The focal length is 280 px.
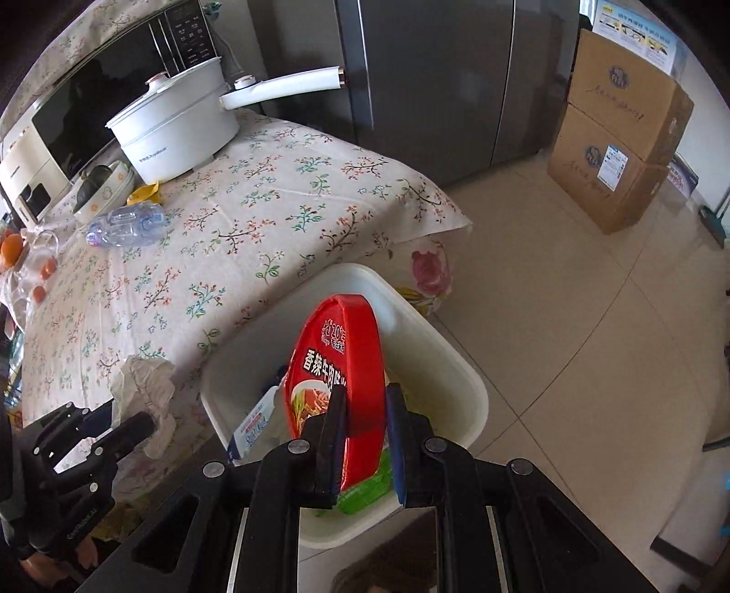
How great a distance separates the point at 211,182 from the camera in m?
0.34

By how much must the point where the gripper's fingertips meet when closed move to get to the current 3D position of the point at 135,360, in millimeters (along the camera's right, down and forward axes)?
(-166, -8, 19)

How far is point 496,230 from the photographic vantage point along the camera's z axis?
63.8 centimetres

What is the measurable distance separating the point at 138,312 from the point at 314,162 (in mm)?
284

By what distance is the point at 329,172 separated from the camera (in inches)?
11.94

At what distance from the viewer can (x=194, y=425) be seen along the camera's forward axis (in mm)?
285

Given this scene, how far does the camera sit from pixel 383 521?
0.39 meters

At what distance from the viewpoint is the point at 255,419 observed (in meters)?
0.21

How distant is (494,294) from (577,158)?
1.960 ft

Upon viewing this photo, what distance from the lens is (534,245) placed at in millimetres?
611

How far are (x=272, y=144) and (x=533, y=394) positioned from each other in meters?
0.64

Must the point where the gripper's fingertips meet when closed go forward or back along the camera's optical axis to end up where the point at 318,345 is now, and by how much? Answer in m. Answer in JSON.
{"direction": "forward", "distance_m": 0.060}

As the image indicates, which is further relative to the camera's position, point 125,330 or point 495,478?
point 125,330

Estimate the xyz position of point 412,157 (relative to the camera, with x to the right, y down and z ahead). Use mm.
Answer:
(96, -347, 520)

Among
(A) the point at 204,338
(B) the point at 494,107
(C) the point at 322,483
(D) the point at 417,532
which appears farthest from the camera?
(B) the point at 494,107

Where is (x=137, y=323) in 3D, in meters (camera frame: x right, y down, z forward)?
(-0.254, 0.002, 0.234)

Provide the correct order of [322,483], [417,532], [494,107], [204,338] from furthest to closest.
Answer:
[494,107] > [417,532] > [204,338] > [322,483]

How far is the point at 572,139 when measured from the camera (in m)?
0.56

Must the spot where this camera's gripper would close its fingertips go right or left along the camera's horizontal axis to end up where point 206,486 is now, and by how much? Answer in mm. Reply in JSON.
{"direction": "left", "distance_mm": 43}

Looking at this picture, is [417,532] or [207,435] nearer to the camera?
[207,435]

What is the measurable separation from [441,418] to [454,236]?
245 millimetres

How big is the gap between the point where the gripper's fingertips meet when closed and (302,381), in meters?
0.08

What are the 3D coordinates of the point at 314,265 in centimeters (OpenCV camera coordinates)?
(-4.9, -5.2, 25.7)

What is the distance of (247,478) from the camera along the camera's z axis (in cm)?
6.7

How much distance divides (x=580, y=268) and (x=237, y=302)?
76.9cm

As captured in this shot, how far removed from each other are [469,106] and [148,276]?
693 mm

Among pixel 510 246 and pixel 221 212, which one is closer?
pixel 221 212
